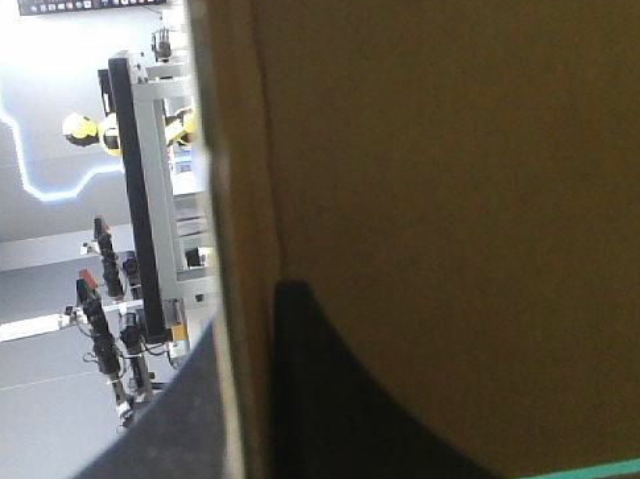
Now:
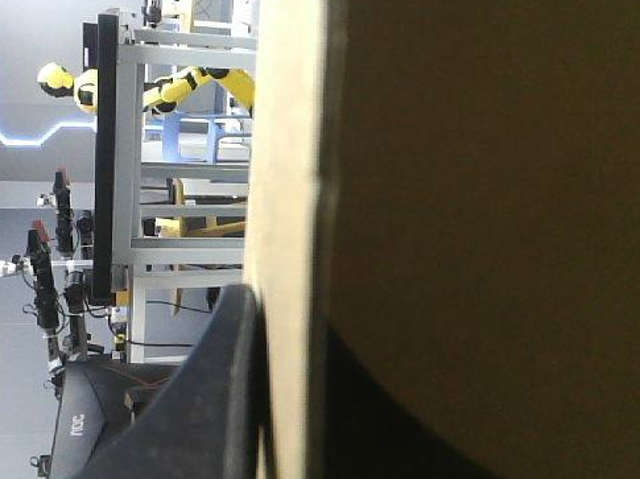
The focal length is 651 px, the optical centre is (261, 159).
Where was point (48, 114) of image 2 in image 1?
[79, 164]
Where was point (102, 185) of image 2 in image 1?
[139, 224]
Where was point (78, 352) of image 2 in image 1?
[144, 393]
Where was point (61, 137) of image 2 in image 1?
[95, 184]
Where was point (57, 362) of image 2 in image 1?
[125, 406]
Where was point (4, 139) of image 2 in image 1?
[41, 195]
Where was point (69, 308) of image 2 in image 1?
[127, 350]
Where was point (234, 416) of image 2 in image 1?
on the gripper
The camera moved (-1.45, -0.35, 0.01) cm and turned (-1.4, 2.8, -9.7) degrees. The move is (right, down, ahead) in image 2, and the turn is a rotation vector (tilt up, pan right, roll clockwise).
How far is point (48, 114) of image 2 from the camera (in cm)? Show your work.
Match in image 1: (79, 164)
Lens distortion: small
Without the rotation = (79, 164) rotated by (1.4, -2.8, 9.7) degrees = (47, 114)
Parallax in x = 47 - 48 = -1 px, too small to triangulate
Estimated depth ≈ 603.4 cm
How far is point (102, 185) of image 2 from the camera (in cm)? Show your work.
Match in image 1: (139, 224)
Lens distortion: small
Without the rotation = (139, 224) rotated by (1.4, -2.8, 9.7) degrees = (98, 184)
Parallax in x = 98 - 102 = -4 px, too small to triangulate
Estimated depth ≈ 224.8 cm
